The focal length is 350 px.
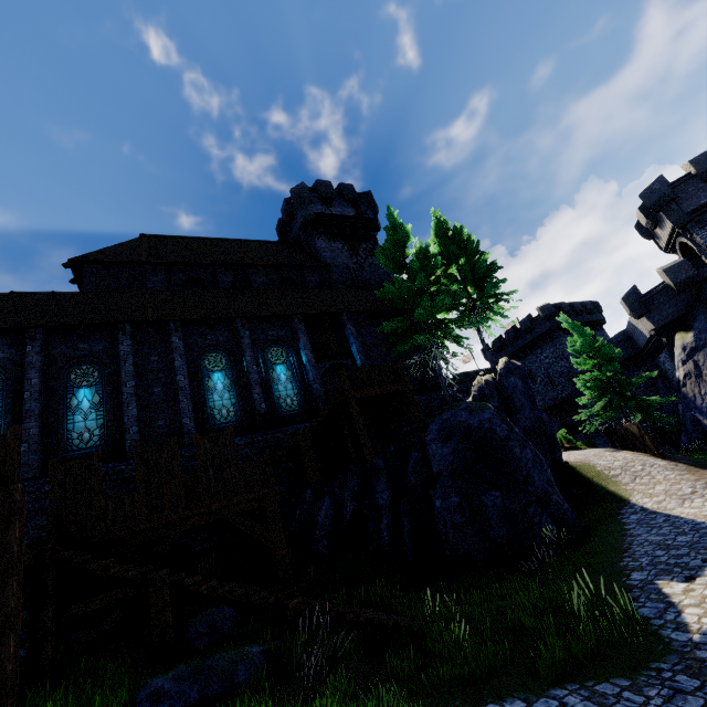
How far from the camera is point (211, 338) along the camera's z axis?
17156mm

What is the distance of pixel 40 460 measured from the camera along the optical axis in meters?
12.4

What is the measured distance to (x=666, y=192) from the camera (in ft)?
79.9

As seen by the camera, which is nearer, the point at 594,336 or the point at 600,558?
the point at 600,558

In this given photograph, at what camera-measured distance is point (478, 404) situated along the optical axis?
15.2m

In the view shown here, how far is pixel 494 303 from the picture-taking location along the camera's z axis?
75.3 feet

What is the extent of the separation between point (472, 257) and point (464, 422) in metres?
12.9

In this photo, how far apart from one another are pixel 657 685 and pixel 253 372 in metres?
15.2

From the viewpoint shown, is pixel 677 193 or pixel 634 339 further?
pixel 634 339

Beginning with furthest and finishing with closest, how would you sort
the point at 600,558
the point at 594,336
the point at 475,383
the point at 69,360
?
1. the point at 594,336
2. the point at 475,383
3. the point at 69,360
4. the point at 600,558

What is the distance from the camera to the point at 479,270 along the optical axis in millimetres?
22125

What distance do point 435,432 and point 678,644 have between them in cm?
915

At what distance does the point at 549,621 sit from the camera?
26.9 ft

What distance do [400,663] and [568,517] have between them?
9.71 m

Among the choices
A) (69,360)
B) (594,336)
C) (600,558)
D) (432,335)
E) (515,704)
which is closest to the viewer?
(515,704)

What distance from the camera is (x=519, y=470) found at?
557 inches

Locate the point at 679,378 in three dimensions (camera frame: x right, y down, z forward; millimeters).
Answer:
(21354, 1626, 23125)

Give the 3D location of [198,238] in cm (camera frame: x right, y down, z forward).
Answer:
(-1183, -880, 2695)

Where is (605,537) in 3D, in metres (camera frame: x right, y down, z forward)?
(9.33, 6.80, 13.06)

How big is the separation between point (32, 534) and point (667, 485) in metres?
24.2

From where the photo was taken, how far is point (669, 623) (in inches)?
271

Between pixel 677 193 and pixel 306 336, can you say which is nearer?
pixel 306 336

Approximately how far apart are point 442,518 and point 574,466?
37.7 feet
